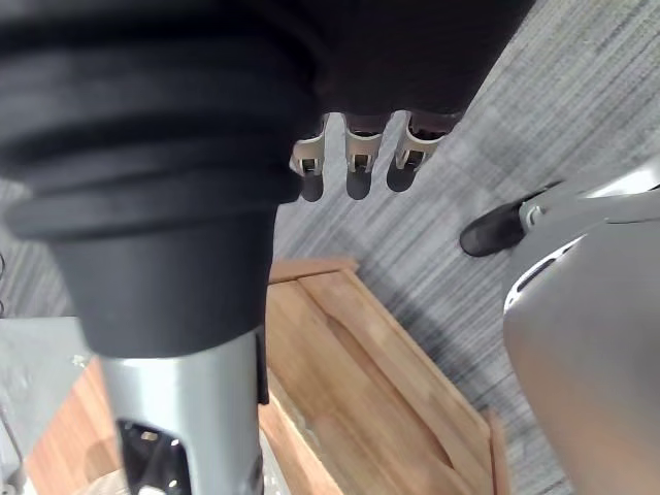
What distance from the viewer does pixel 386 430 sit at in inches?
14.06

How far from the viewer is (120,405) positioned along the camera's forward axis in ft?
0.222

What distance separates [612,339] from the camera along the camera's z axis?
0.133 meters

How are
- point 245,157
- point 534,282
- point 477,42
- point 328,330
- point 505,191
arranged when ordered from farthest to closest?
point 505,191 → point 328,330 → point 534,282 → point 477,42 → point 245,157

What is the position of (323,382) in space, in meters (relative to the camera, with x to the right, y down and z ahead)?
(0.002, 0.135, 0.343)

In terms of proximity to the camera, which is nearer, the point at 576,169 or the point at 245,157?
the point at 245,157

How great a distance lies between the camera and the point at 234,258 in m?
0.063

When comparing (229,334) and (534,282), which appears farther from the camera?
(534,282)

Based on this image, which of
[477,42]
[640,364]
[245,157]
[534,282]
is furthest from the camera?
[534,282]

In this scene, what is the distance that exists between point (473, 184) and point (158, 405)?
66.6cm

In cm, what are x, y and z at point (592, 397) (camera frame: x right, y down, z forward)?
(11.7, 5.9, 13.2)

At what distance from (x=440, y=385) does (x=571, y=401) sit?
1.461 ft

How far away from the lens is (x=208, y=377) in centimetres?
6.4

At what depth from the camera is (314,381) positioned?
33.5 centimetres

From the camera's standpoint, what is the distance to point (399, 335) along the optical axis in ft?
1.938

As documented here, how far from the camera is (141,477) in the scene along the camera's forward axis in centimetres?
7.0

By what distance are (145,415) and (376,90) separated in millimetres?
105

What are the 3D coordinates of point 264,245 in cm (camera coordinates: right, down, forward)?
(-1.2, -0.3, 6.7)

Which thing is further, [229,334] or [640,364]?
[640,364]

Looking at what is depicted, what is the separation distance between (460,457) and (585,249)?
374 mm

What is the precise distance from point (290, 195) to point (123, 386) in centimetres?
5.4

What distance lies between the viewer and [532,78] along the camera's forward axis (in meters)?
0.564

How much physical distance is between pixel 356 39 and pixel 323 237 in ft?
2.277
